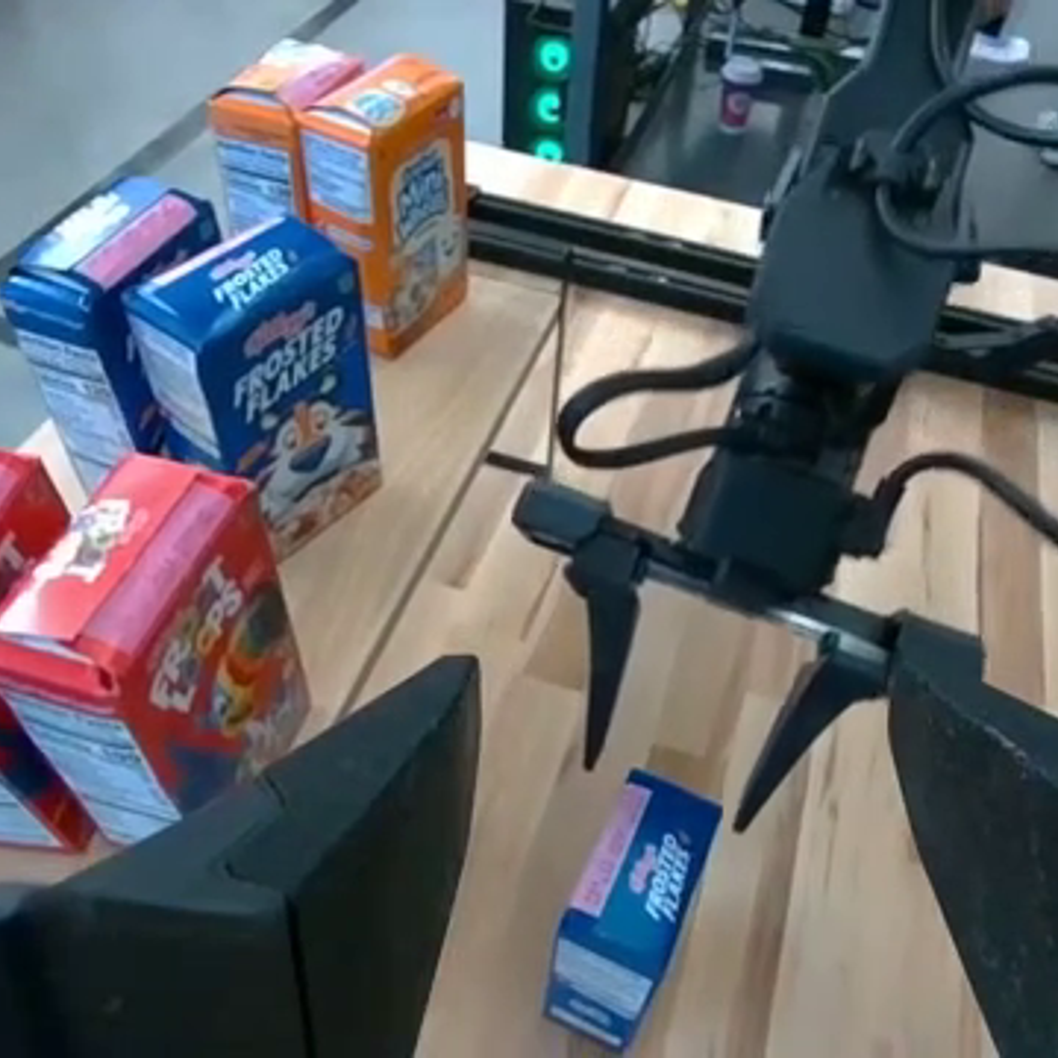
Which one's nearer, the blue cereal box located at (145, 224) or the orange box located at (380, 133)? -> the blue cereal box
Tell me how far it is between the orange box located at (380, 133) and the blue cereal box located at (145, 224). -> around 4.5 inches
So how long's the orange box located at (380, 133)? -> around 5.3 inches
